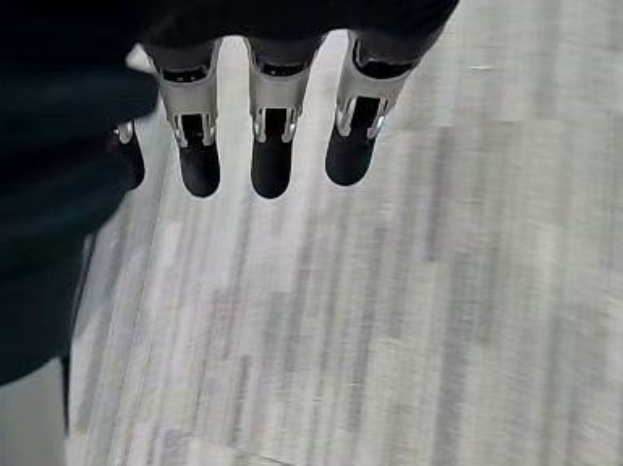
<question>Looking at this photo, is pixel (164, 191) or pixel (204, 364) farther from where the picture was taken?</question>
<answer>pixel (164, 191)</answer>
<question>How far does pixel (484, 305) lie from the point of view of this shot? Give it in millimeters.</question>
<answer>663 millimeters</answer>
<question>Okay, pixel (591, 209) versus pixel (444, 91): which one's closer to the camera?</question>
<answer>pixel (591, 209)</answer>
